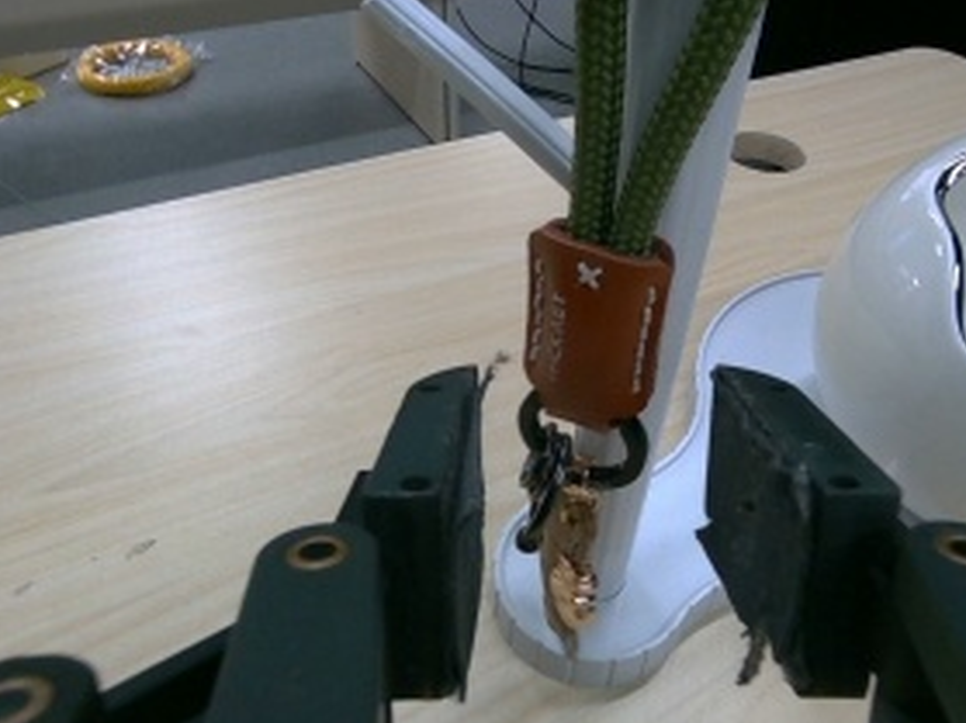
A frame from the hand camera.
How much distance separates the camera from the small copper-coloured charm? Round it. ~17 cm
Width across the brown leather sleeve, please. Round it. ~2 cm
